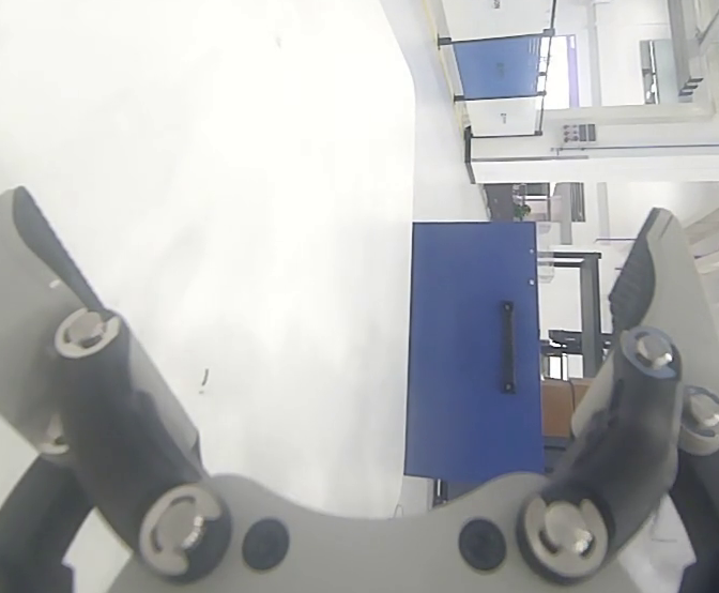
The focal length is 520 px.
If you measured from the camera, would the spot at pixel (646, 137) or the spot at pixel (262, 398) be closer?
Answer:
The spot at pixel (262, 398) is in front.
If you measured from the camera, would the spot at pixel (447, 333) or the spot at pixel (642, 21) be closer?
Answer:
The spot at pixel (447, 333) is in front.
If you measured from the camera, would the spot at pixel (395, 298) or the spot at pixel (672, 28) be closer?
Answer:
The spot at pixel (395, 298) is in front.
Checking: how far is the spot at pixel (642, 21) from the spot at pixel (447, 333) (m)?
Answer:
About 6.941 m.
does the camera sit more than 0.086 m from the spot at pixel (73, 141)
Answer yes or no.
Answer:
yes
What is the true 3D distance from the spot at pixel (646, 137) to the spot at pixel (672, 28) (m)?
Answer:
Looks like 1.414 m.
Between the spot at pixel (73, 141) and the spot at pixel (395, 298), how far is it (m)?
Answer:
Roughly 0.527 m in a straight line.
